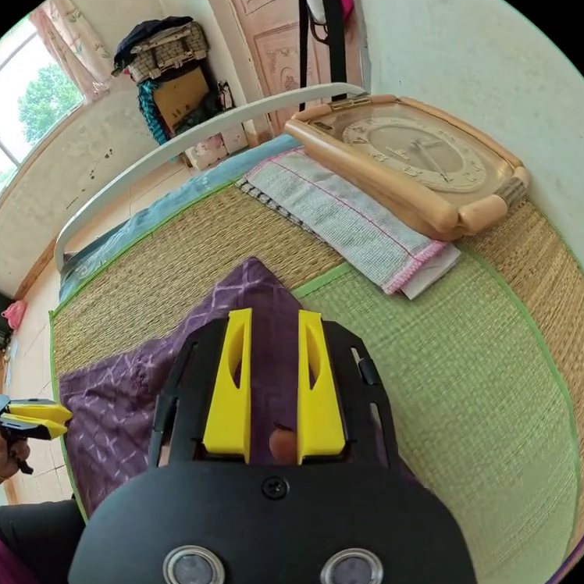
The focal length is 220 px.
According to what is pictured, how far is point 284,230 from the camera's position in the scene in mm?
323

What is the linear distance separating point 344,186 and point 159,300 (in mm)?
337

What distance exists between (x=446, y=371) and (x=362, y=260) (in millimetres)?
164

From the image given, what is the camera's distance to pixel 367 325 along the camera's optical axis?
0.791 ft

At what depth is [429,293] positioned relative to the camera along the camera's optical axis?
0.245 m

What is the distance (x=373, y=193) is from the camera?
11.30 inches

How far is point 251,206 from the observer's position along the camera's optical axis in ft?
1.182

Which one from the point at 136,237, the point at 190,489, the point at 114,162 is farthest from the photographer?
the point at 114,162

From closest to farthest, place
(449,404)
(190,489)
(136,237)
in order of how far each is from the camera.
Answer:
1. (190,489)
2. (449,404)
3. (136,237)

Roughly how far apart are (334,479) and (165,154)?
0.558 meters

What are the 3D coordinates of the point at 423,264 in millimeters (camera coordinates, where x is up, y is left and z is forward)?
(37, -162, 247)

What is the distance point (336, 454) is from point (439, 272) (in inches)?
10.66

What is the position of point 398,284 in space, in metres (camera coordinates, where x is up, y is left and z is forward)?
(0.011, -0.125, 0.243)

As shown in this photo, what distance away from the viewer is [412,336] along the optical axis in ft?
0.743

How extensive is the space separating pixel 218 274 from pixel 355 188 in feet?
0.797

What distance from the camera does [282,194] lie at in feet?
1.135

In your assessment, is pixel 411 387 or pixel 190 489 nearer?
pixel 190 489

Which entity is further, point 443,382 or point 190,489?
point 443,382

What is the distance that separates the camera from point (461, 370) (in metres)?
0.198

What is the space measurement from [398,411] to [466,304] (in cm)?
15.8

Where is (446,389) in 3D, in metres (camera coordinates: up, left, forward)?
(-0.101, -0.172, 0.193)

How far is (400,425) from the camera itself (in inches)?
7.34

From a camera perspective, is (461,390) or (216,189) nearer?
(461,390)
